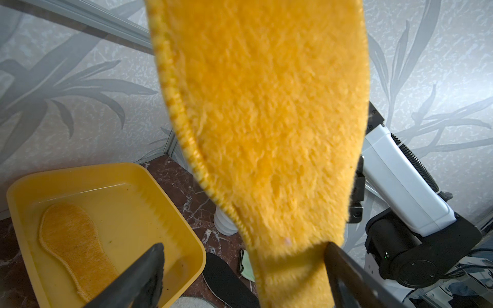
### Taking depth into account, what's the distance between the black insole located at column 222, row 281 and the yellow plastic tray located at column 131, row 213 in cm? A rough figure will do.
Estimated: 29 cm.

